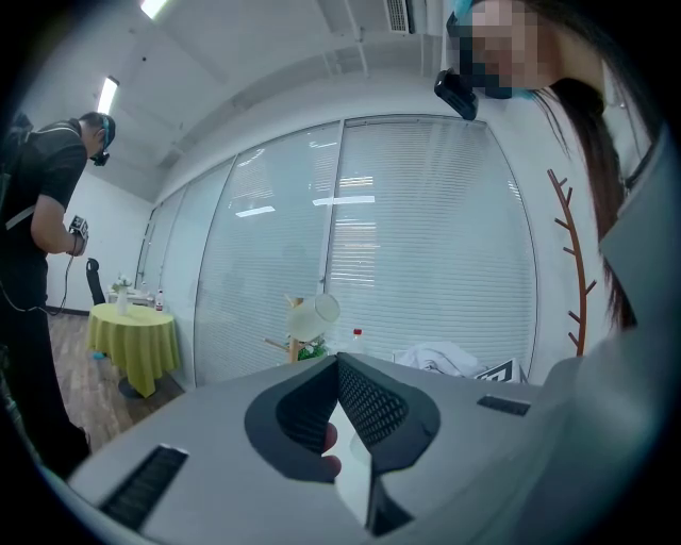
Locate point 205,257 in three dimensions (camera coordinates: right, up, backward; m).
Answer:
(-1.086, 0.120, -1.068)

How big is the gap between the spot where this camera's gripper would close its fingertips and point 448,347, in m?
0.574

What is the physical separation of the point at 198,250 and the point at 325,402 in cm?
162.4

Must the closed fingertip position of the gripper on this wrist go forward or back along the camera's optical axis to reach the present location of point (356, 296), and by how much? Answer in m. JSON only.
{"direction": "forward", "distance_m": 0.619}

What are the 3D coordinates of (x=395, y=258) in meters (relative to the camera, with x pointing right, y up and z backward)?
(0.248, 0.063, -0.708)

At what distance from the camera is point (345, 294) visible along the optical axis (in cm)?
74.5

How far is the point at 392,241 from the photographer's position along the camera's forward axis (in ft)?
2.377

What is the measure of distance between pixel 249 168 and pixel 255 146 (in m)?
0.291

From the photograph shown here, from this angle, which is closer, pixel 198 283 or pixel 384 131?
pixel 384 131

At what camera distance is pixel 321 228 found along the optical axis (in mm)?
823

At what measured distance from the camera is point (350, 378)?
3.31 inches

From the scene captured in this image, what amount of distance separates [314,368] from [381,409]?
0.043m

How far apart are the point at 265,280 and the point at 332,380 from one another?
88.4cm

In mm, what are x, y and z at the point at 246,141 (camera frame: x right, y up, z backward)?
(-949, 1318, -1207)

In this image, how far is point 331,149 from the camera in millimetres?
913

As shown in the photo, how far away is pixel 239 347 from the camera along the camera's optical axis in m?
0.849

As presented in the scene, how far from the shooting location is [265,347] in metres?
0.802

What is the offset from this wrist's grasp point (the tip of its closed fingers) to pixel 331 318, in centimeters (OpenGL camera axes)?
(-2.4, -2.6, -15.4)

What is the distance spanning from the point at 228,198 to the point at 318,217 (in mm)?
921

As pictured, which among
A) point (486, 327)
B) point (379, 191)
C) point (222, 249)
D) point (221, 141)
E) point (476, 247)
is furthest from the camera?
point (221, 141)

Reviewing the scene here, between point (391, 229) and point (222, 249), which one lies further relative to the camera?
point (222, 249)

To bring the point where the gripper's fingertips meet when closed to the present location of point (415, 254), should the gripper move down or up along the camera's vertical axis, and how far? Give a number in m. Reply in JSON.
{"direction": "up", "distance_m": 0.130}

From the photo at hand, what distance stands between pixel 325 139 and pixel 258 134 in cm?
83.0

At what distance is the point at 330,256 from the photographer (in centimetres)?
79.1

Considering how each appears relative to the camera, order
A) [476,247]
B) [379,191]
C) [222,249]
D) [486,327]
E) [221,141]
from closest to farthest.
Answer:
[486,327] < [476,247] < [379,191] < [222,249] < [221,141]

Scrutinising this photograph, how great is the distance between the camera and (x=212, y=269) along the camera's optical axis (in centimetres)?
101.9

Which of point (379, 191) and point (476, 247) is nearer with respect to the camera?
point (476, 247)
